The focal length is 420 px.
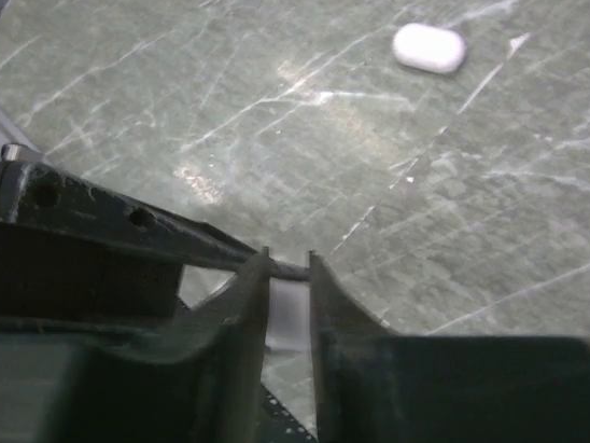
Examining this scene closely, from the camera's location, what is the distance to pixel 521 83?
38.8cm

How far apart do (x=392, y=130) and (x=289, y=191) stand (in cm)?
12.0

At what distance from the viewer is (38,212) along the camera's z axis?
0.457ft

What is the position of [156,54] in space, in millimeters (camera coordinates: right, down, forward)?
(-156, -189, 475)

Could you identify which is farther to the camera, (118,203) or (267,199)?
(267,199)

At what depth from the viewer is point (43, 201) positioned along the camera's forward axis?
0.140m

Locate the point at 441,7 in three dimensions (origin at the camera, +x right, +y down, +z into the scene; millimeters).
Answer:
(144, -210, 405)

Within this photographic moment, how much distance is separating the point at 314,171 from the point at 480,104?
17.2 cm

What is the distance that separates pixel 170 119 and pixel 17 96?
212 mm

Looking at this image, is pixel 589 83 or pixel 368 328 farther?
pixel 589 83

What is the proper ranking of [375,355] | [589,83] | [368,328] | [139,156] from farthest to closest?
[139,156] → [589,83] → [368,328] → [375,355]

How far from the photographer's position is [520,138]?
1.272 ft

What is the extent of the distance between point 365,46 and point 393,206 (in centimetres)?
16.4

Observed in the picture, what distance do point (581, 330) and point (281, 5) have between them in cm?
43.0

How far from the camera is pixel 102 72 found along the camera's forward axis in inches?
19.31

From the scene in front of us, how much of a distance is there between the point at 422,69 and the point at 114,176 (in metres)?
0.352

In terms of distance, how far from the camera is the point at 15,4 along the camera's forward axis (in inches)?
20.50

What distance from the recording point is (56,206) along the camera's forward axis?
14.3cm

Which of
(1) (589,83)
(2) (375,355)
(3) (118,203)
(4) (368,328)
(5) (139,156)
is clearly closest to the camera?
(2) (375,355)

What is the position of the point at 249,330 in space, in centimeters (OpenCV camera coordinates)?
(-1.0, 2.3, 9.1)

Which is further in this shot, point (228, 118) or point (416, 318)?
point (228, 118)

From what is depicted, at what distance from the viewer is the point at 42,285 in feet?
0.508

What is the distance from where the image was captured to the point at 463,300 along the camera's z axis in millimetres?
398
